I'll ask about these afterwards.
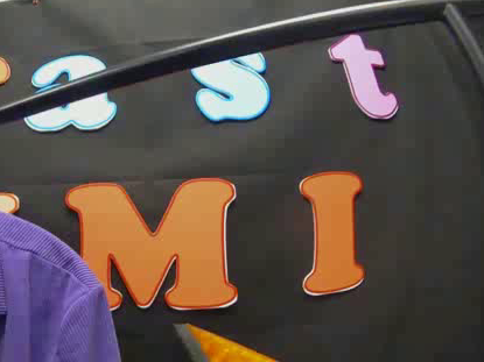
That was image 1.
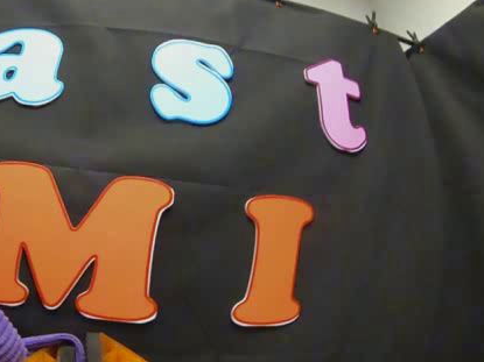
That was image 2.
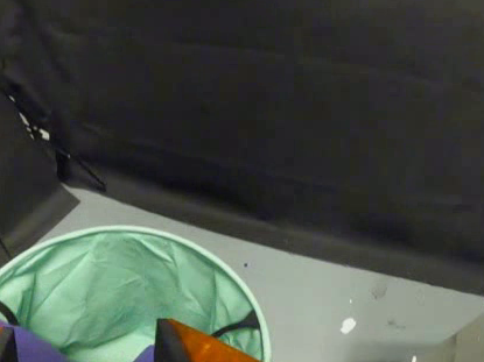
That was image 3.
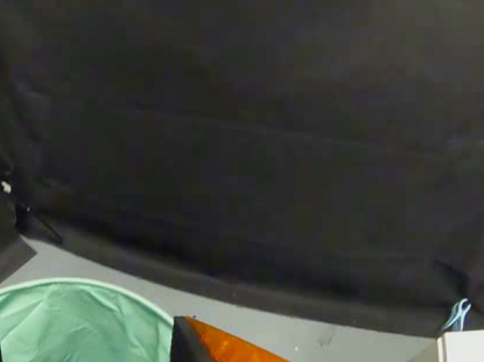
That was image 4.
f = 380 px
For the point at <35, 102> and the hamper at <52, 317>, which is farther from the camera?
Of the point at <35, 102> and the hamper at <52, 317>, the camera is farther from the point at <35, 102>.
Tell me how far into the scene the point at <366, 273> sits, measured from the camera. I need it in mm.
The camera sees the point at <366, 273> at a depth of 1012 mm.
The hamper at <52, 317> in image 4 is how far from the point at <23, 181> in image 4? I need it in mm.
Straight-line distance, the point at <23, 181> in image 4 to the hamper at <52, 317> in image 4: 666 mm.
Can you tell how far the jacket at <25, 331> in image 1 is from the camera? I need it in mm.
Judging by eye, the jacket at <25, 331> in image 1 is 294 mm from the camera.
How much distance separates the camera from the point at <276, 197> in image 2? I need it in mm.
The picture puts the point at <276, 197> in image 2 at a depth of 809 mm.
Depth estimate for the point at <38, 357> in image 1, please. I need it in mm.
The point at <38, 357> in image 1 sits 300 mm from the camera.
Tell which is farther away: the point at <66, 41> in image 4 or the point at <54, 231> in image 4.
Comparing how far the point at <66, 41> in image 4 and the point at <54, 231> in image 4 are from the camera, the farther is the point at <54, 231> in image 4.
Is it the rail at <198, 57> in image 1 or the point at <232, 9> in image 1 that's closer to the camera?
The rail at <198, 57> in image 1 and the point at <232, 9> in image 1 differ in depth, and the closer of them is the rail at <198, 57> in image 1.
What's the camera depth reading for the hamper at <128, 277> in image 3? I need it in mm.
The z-distance from the camera to the hamper at <128, 277> in image 3 is 567 mm.
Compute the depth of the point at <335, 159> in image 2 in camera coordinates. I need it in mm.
Measured from the camera, the point at <335, 159> in image 2 is 907 mm away.
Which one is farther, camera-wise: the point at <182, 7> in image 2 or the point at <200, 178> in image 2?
Between the point at <182, 7> in image 2 and the point at <200, 178> in image 2, the more distant from the lens is the point at <182, 7> in image 2.
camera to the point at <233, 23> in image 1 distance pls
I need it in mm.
Looking through the camera, the point at <233, 23> in image 1 is about 994 mm away.
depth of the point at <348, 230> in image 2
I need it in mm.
Judging by eye, the point at <348, 230> in image 2 is 859 mm from the camera.
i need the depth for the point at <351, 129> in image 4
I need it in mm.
Looking through the camera, the point at <351, 129> in image 4 is about 755 mm away.
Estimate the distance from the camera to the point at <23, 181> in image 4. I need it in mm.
The range from the camera to the point at <23, 181> in image 4 is 998 mm.
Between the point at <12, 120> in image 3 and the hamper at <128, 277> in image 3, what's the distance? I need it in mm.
Measured point to point, the point at <12, 120> in image 3 and the hamper at <128, 277> in image 3 are 727 mm apart.
